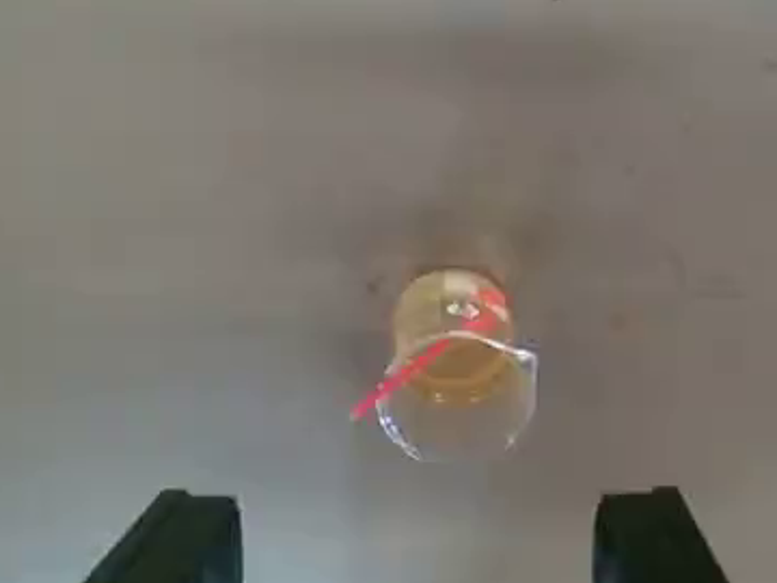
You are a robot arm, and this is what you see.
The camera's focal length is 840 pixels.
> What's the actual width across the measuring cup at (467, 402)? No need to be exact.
About 7cm, judging by the image.
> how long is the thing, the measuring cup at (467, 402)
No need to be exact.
I'd put the measuring cup at (467, 402) at 10cm.
